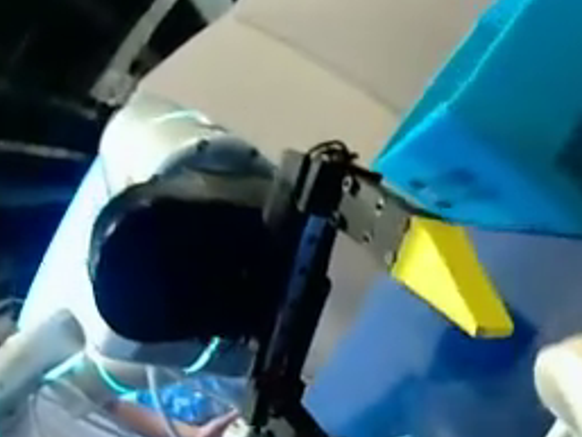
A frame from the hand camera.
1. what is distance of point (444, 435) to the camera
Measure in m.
About 0.320 m from the camera.
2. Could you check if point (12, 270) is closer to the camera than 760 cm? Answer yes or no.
Yes
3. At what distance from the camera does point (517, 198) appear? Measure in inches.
Looks like 13.3 in.
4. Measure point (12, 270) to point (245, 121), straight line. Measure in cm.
~494.7 cm
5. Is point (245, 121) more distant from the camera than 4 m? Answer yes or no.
No
